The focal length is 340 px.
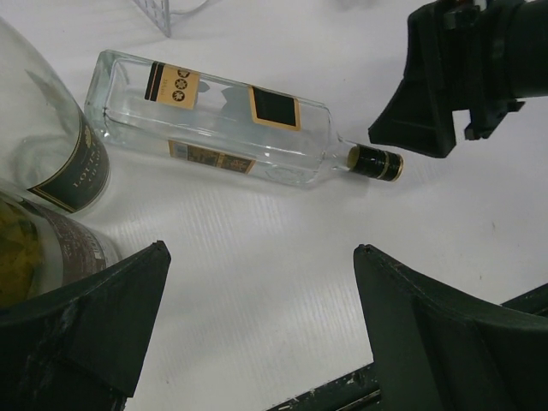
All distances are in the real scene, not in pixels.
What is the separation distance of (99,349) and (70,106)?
150mm

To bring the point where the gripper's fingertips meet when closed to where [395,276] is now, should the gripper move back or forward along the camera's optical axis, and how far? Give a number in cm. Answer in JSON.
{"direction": "back", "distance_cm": 4.7}

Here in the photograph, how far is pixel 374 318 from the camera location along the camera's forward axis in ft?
0.399

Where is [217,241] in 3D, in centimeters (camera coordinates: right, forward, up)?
(-5.5, 31.4, -3.0)

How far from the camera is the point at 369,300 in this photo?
0.129 metres

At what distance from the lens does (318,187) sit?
13.84 inches

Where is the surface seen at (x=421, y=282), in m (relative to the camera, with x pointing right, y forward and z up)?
(0.042, 0.097, -0.021)

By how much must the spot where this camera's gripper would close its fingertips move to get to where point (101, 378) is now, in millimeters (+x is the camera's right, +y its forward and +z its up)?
(-42, -57, -28)

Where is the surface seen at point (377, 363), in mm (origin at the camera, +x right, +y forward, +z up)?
(36, 119, -55)

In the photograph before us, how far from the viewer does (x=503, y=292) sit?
39.1 cm

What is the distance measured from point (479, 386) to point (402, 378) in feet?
0.124

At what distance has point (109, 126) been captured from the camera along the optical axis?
27.4 cm

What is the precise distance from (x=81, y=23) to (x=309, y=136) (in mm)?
245

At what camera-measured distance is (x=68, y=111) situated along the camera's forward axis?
0.183 m

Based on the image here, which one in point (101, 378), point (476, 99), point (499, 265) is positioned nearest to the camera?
point (101, 378)

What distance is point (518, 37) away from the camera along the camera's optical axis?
0.194 meters

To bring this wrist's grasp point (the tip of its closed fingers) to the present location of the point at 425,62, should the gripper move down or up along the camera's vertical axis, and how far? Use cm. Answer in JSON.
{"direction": "up", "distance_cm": 11.2}

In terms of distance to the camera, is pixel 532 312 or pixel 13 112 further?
pixel 532 312

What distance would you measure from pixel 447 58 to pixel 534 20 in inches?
1.79

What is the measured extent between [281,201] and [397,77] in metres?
0.220

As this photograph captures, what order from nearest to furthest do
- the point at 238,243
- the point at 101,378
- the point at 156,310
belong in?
the point at 101,378
the point at 156,310
the point at 238,243

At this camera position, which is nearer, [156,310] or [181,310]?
[156,310]

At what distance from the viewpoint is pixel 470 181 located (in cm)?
40.6

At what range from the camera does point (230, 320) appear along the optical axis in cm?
30.4

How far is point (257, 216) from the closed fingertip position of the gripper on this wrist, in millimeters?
180

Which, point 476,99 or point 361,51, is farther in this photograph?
point 361,51

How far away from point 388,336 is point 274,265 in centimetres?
22.1
